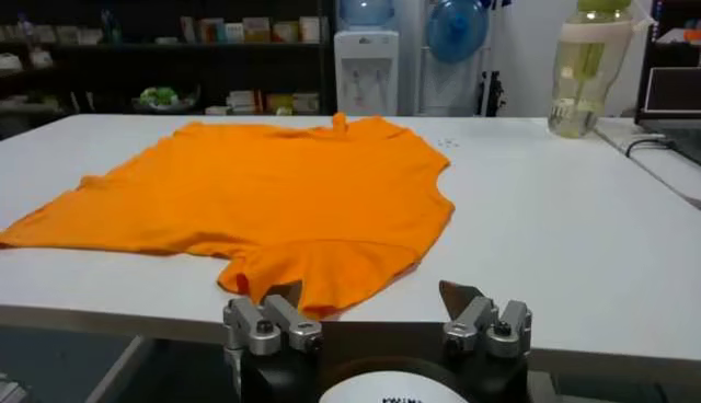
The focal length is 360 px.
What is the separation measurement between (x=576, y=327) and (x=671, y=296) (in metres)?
0.108

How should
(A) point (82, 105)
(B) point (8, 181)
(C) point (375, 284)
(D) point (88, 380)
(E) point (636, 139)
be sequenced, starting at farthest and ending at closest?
(A) point (82, 105)
(D) point (88, 380)
(E) point (636, 139)
(B) point (8, 181)
(C) point (375, 284)

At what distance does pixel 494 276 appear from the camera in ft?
1.147

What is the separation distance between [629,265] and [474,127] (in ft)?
1.421

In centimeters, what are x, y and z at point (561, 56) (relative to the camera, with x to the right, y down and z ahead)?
(35.9, -25.4, 61.7)

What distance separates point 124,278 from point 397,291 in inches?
10.89

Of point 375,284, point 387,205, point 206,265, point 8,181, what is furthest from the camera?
point 8,181

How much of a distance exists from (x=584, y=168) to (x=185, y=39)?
7.166ft

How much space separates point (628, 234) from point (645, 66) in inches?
17.92

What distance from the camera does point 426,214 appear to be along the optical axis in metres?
0.444

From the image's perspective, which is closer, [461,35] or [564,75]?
[564,75]

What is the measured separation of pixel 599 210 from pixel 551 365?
0.249 metres

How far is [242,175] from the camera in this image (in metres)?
0.560

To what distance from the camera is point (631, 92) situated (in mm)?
1937

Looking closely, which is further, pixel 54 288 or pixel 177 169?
pixel 177 169

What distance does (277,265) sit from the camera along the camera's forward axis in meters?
0.349

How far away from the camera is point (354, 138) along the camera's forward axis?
0.683 metres

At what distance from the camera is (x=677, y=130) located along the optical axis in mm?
622

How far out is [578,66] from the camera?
0.596 m

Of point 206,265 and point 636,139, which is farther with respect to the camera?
point 636,139

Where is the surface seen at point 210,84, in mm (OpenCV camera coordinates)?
(-874, -717, 2168)

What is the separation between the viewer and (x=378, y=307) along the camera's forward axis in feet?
1.051

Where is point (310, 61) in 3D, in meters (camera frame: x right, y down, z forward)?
(-0.252, -0.805, 2.042)
